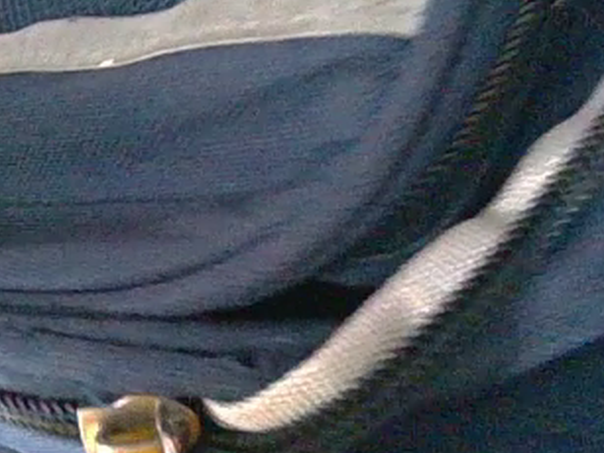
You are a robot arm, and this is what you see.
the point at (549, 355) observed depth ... 9.0 cm
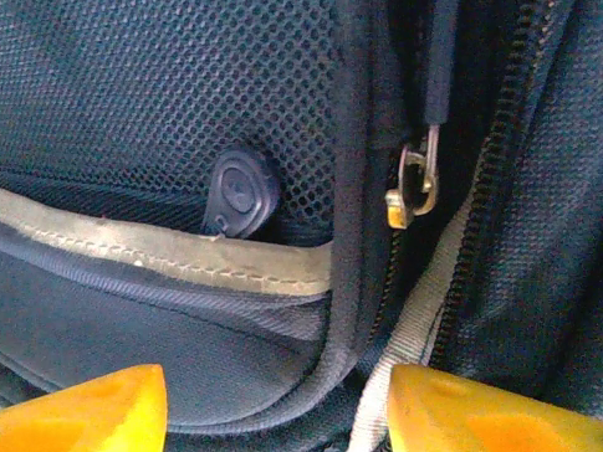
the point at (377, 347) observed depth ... 9.7 cm
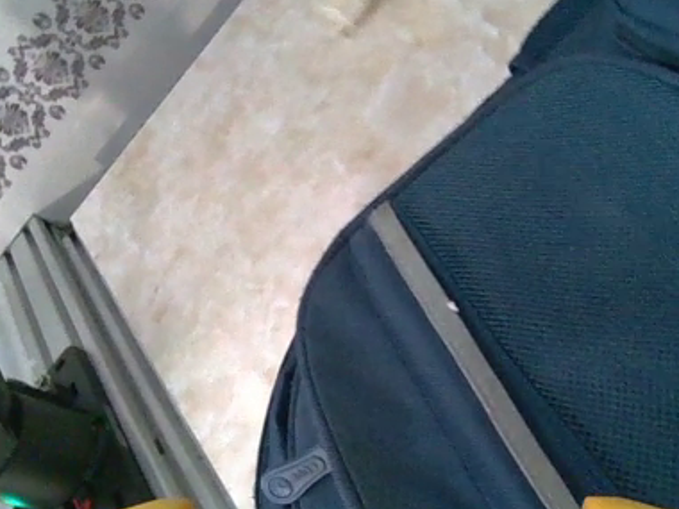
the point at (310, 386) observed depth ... 22.6 cm
